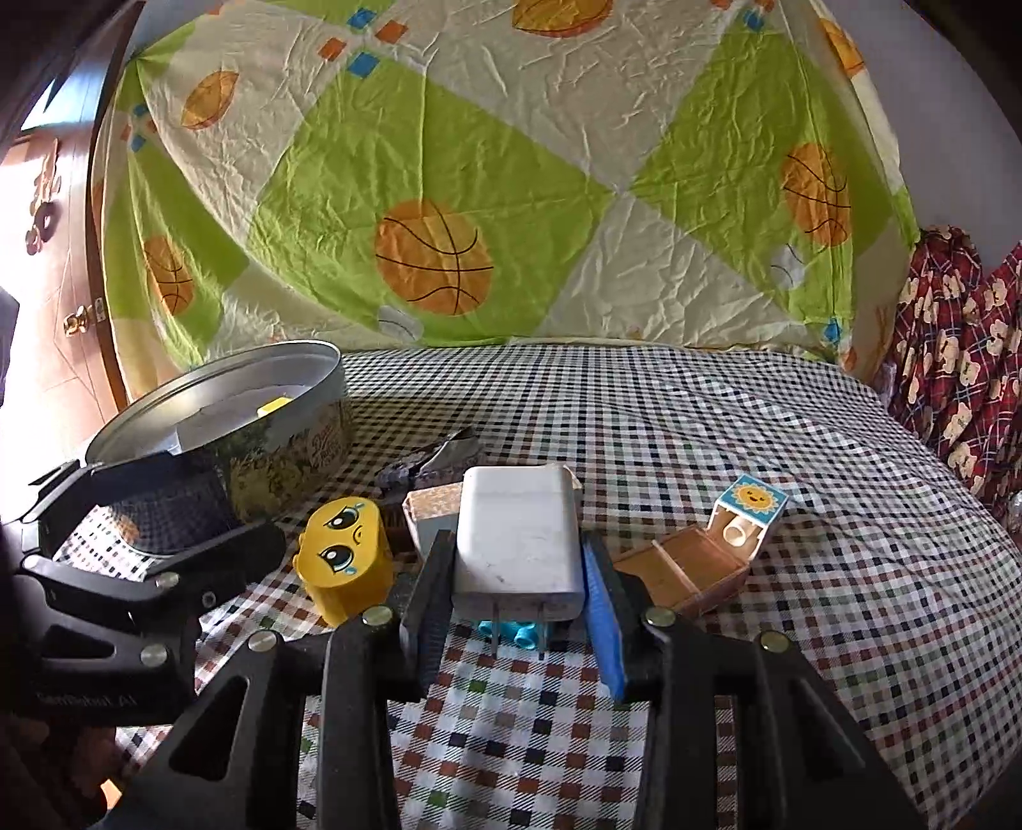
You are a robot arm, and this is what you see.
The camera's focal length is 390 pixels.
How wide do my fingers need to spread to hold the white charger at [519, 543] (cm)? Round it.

About 4 centimeters across.

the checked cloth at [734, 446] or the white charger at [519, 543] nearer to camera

That would be the white charger.

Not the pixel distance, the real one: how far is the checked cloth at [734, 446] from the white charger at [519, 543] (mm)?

roughly 245 millimeters

